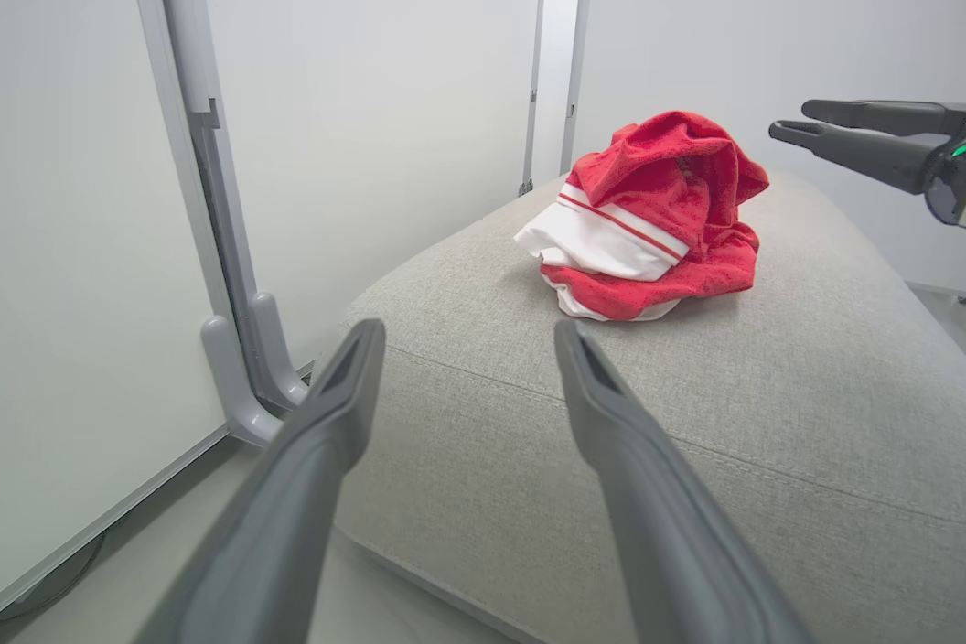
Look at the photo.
- Length of the clothing at (656,213) (longest side)? Roughly is fine. Answer in a sentence.
- It comes to about 18 centimeters.
- Any idea how wide the clothing at (656,213) is? Roughly is fine. Tell me briefly.
- 13 centimeters, roughly.
- Okay, the seat at (767,398) versus the clothing at (656,213): which one's closer to the camera? Answer in a sentence.
- It's the seat.
- Find the distance between the seat at (767,398) and the clothing at (656,213). Roughly is fine. Answer in a sentence.
- I get 14 centimeters.
